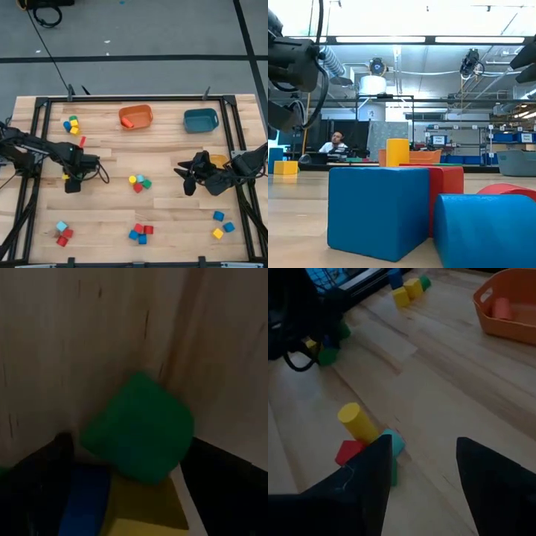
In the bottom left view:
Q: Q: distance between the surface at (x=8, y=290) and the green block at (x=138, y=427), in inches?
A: Approximately 2.4 in
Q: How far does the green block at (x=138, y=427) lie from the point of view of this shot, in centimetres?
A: Approximately 8.4 cm
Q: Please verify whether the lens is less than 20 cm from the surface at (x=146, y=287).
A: Yes
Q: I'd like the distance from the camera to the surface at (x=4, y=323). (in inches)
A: Approximately 3.0 in
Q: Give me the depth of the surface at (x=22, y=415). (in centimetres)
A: Approximately 9.1 cm
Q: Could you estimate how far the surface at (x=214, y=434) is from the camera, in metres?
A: Approximately 0.105 m
